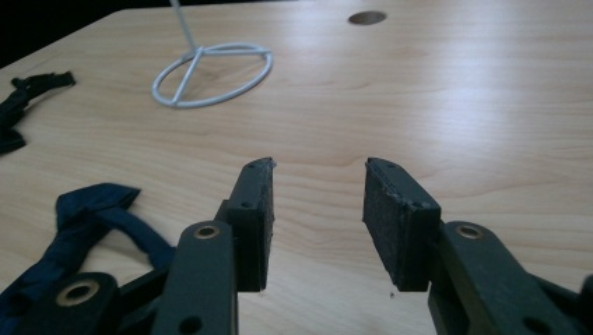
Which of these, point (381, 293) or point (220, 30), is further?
point (220, 30)

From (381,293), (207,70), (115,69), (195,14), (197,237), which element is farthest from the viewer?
(195,14)

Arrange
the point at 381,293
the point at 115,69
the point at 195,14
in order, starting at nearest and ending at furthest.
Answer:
the point at 381,293 → the point at 115,69 → the point at 195,14

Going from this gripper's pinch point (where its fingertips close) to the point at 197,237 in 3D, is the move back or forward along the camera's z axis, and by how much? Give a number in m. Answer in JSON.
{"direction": "back", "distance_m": 0.045}

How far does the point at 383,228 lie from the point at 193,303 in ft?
0.183

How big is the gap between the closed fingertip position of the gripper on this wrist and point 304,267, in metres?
0.069

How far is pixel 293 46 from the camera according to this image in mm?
363

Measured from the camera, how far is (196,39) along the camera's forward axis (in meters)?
0.433

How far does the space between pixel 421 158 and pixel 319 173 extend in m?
0.069

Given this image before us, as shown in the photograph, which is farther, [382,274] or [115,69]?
[115,69]

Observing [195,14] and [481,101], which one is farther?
[195,14]

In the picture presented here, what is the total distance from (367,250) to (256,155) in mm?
111

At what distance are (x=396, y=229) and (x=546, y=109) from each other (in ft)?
0.714

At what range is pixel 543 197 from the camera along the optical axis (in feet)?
0.555

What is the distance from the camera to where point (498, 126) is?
214mm

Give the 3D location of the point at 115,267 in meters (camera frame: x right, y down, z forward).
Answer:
(-0.108, 0.060, 0.181)

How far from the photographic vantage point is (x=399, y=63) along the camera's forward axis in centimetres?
29.6

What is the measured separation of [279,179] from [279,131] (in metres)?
0.054

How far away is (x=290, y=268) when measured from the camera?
0.536ft

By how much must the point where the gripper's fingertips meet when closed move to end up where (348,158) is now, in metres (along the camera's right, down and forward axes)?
(0.029, -0.013, 0.103)

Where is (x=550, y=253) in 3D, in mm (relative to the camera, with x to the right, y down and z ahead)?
(124, 42, 148)

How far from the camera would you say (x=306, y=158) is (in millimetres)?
222

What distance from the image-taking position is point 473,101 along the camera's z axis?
0.238m

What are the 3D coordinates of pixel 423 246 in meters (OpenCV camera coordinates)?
(0.031, 0.020, 0.075)

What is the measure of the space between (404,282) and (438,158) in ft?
0.477

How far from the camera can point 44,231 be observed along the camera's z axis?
21.2 cm

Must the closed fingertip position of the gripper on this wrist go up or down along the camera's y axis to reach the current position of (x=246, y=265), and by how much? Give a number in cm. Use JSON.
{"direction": "down", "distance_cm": 1.8}
